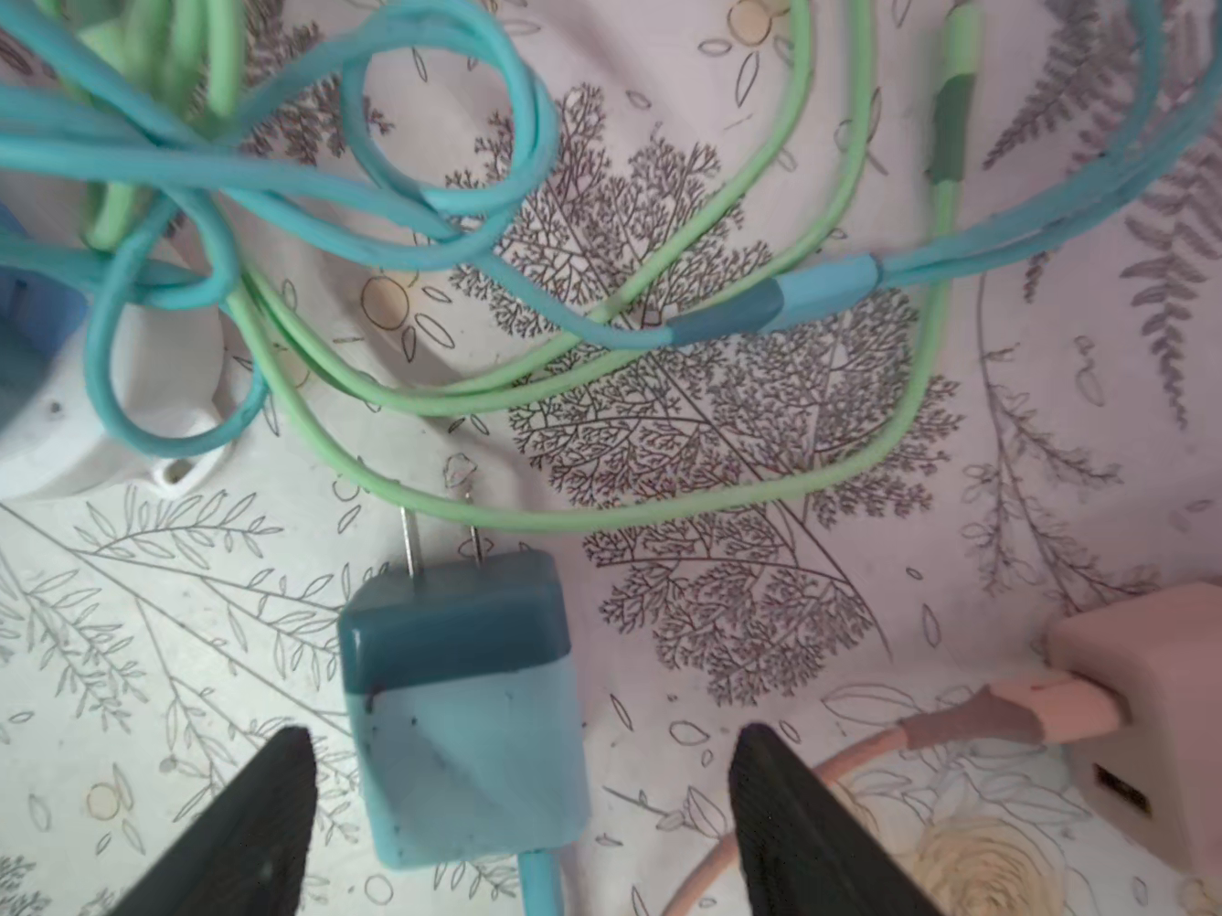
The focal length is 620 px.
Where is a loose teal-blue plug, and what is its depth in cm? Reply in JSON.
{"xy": [467, 707], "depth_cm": 10.8}
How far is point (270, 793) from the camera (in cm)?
8.2
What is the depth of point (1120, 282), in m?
0.134
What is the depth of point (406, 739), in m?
0.108
